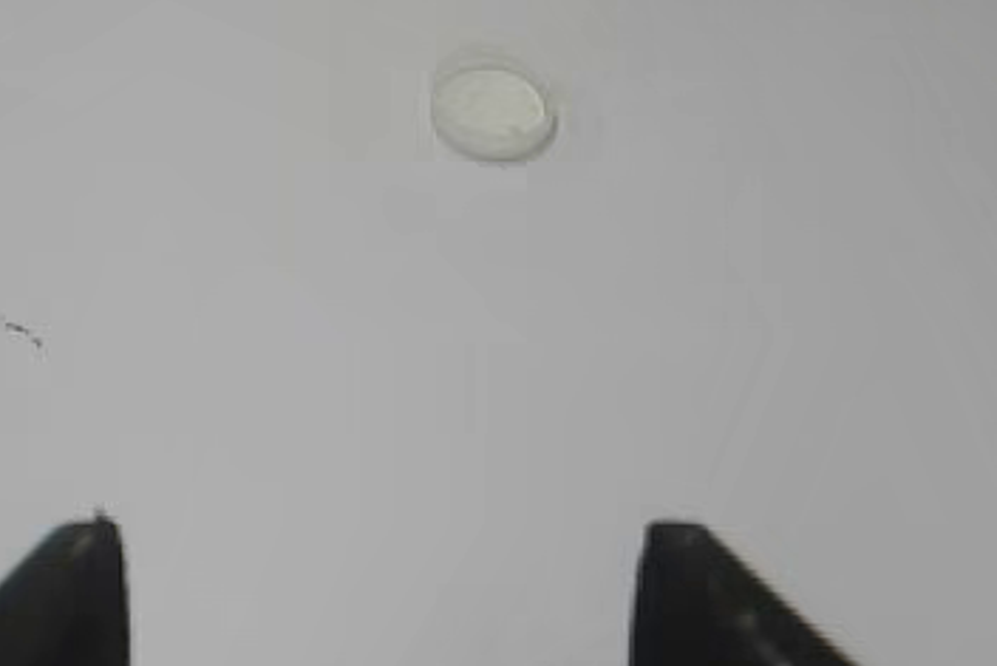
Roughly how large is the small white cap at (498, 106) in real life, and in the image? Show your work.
True span ~ 3.8 cm
Edge pixels: (431, 106), (550, 106)
Span in pixels = 550 - 431 = 119 px
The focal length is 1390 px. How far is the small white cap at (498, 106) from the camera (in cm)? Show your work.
Distance = focal length * true span / span in pixels = 1390 * 3.8 / 119 = 44.4 cm
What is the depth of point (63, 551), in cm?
11.1
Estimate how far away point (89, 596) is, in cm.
10.4
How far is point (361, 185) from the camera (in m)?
0.420
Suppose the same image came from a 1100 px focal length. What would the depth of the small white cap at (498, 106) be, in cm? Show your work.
Distance = focal length * true span / span in pixels = 1100 * 3.8 / 119 = 35.1 cm
